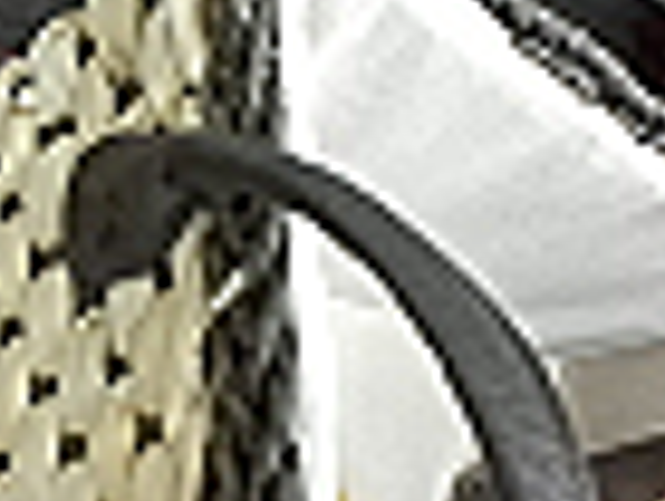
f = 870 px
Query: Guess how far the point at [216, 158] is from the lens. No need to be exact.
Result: 5in
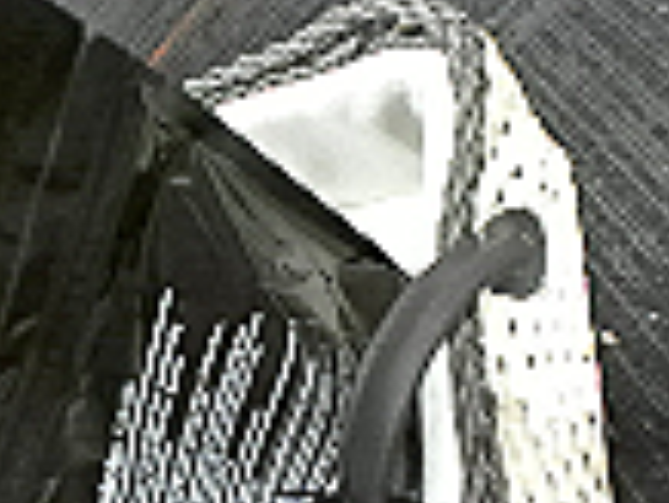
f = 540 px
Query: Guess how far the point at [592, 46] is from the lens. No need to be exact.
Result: 13in
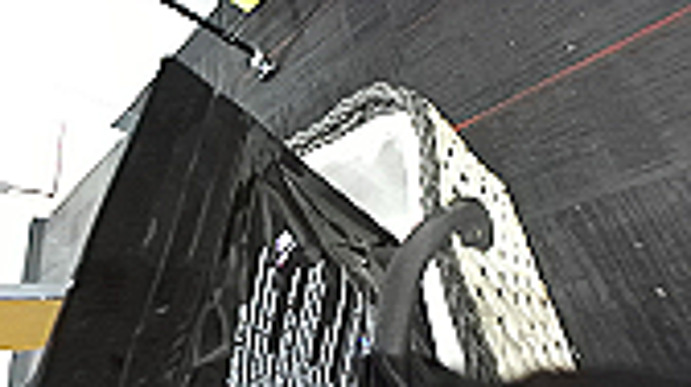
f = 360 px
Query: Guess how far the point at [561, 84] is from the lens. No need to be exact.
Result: 27in
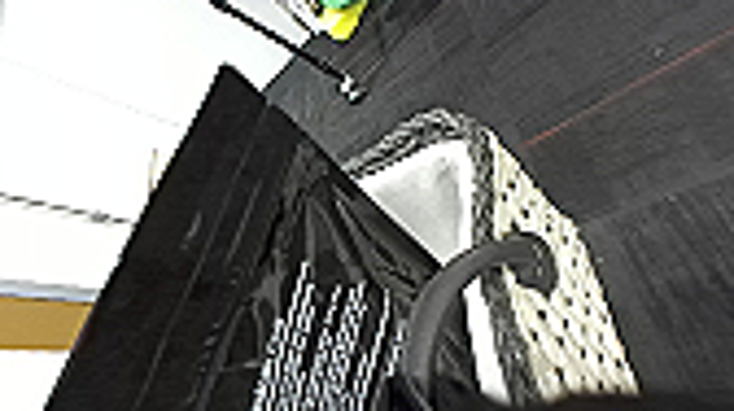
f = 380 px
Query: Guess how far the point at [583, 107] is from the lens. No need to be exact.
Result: 31in
